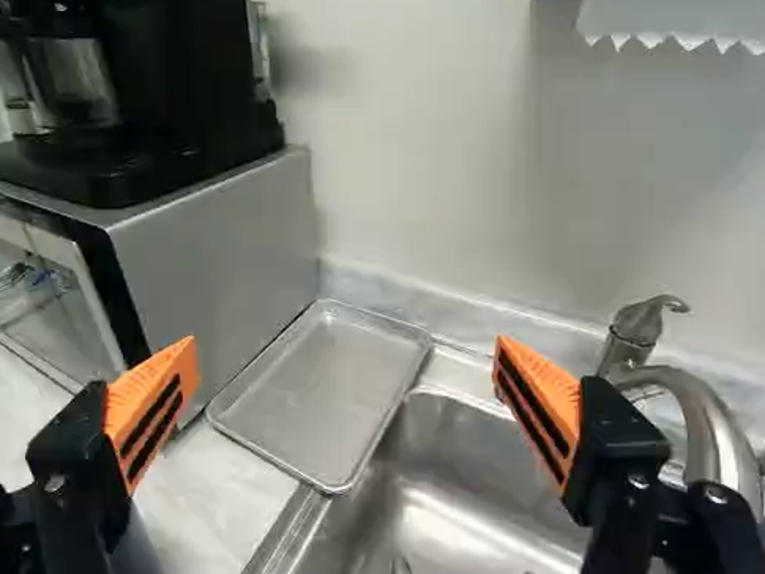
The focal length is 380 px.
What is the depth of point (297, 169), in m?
0.584
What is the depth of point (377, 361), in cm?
62.8
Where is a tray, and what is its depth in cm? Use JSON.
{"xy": [316, 401], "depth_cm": 55.9}
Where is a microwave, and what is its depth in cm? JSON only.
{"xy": [84, 290], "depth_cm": 35.3}
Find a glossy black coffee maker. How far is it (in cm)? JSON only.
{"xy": [112, 35], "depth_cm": 40.4}
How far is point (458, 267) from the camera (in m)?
0.640
